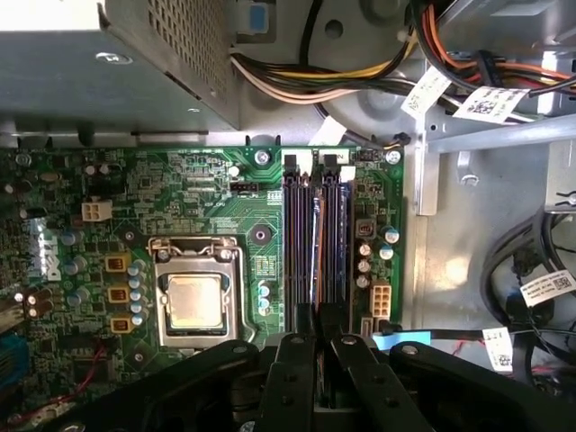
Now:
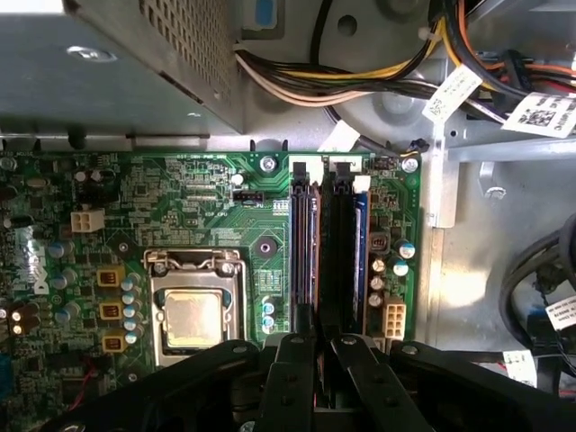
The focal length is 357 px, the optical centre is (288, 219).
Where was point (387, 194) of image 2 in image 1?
[373, 184]
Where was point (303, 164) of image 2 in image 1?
[294, 156]
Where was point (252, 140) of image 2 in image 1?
[247, 136]
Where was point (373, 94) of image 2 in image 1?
[359, 92]
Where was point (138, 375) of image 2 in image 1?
[143, 356]
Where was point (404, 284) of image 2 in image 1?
[390, 268]
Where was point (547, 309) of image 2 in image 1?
[521, 288]
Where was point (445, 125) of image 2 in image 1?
[425, 120]
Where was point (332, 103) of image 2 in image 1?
[321, 101]
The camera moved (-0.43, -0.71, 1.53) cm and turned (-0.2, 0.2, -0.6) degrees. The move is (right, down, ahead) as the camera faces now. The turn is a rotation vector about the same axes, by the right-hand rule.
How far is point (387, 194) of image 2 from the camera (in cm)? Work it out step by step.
Match in image 1: (373, 184)
Lens distortion: small
With the camera's turn undone = (373, 184) rotated by (0.2, -0.2, 0.6) degrees = (372, 184)
Shift in x = 372 − 387 = -15 px
Pixels from centre = 372 − 288 = 84 px
Depth = (focal length × move right − pixels from centre × move ahead) / shift = (357 × (-0.43) − 84 × 1.53) / (-15) = (-153.51 − 128.52) / (-15) = -282.03 / (-15) = 18.8 cm
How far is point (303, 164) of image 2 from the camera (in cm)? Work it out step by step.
Match in image 1: (294, 156)
Lens distortion: small
With the camera's turn undone = (294, 156) rotated by (0.2, -0.2, 0.6) degrees = (293, 155)
Shift in x = 293 − 303 = -10 px
Pixels from centre = 293 − 288 = 5 px
Depth = (focal length × move right − pixels from centre × move ahead) / shift = (357 × (-0.43) − 5 × 1.53) / (-10) = (-153.51 − 7.65) / (-10) = -161.16 / (-10) = 16.1 cm
